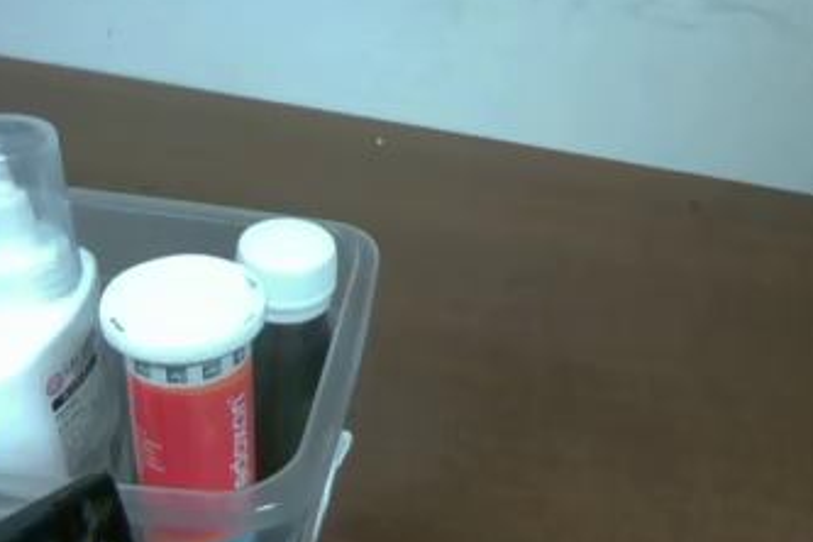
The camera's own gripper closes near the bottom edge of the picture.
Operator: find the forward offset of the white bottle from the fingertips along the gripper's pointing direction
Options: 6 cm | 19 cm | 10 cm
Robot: 10 cm
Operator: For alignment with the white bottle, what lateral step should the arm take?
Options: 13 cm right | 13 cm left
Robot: 13 cm left
